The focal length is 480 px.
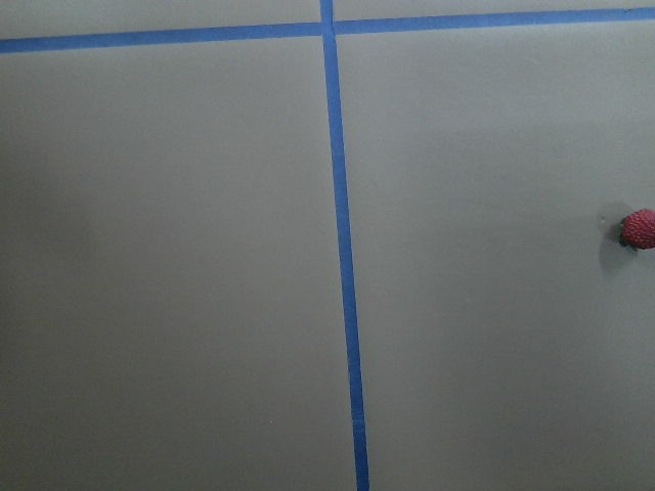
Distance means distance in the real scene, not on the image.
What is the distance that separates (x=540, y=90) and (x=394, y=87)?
11.4 centimetres

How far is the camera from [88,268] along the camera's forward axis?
13.76 inches

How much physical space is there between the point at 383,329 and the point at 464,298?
0.068 metres

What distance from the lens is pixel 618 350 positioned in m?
0.380

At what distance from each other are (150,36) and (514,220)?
304mm

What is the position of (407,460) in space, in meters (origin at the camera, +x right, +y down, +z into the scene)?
(0.062, 0.166, 0.372)

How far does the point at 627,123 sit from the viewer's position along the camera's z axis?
0.372 metres

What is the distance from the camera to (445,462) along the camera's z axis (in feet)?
1.228

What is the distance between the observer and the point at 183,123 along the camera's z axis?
349mm

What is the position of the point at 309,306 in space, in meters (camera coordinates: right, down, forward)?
(-0.014, 0.044, 0.361)

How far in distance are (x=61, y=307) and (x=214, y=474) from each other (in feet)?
0.555

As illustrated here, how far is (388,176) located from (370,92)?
0.064 m

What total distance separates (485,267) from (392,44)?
184 mm

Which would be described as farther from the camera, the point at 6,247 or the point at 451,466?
the point at 451,466

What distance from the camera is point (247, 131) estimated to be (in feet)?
1.156

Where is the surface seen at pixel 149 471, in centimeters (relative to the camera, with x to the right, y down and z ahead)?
(-13.5, 16.9, 35.9)

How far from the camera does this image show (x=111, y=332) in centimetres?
35.3

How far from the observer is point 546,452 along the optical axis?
37.9cm

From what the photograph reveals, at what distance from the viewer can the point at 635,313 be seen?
14.95 inches
